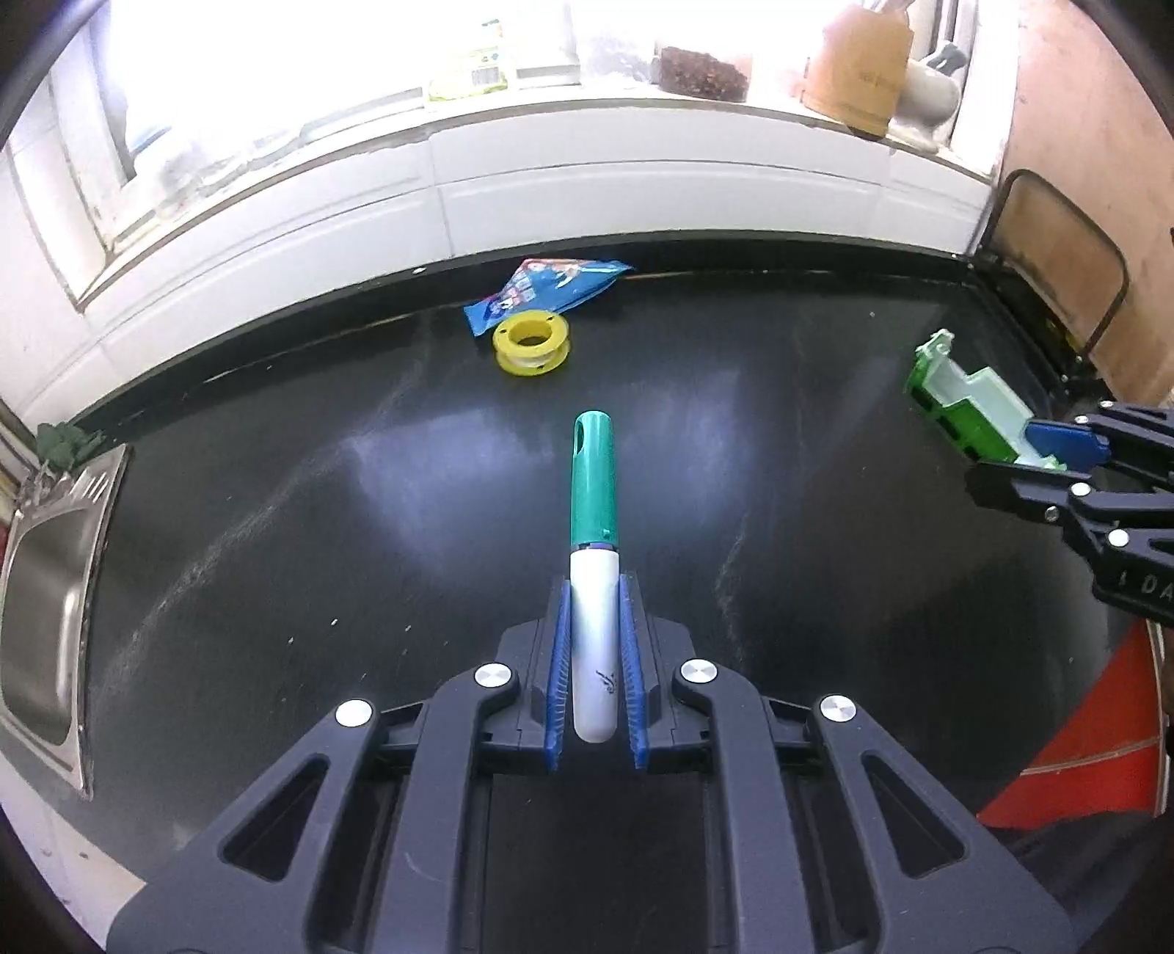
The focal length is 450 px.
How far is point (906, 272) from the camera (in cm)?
41.4
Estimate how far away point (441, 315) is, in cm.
36.8
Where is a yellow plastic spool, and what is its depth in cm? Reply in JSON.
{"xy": [532, 343], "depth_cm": 33.6}
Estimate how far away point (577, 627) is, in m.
0.112
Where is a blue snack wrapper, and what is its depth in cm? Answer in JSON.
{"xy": [556, 286], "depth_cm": 34.7}
